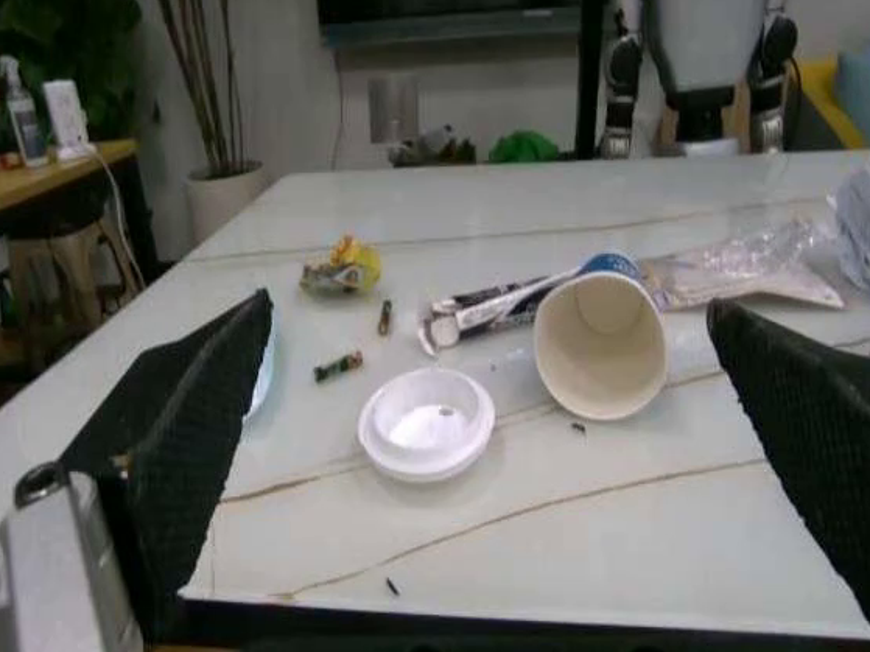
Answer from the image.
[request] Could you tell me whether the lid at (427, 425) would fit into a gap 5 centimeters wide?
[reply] no
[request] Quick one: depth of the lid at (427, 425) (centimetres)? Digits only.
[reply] 36.1
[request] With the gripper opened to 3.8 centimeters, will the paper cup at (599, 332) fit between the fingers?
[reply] no
